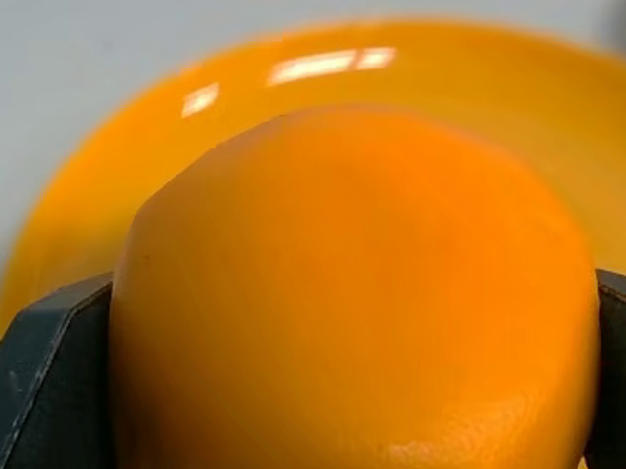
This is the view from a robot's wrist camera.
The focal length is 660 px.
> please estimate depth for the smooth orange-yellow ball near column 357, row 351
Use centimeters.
7.0 centimetres
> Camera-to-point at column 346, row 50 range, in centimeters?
22.3 centimetres
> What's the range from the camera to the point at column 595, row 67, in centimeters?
20.8 centimetres
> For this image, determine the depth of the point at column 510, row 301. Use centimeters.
7.6 centimetres
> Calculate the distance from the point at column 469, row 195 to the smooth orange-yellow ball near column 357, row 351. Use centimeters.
2.6 centimetres
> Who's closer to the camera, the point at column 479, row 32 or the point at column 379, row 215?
the point at column 379, row 215
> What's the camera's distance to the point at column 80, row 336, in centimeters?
7.8 centimetres
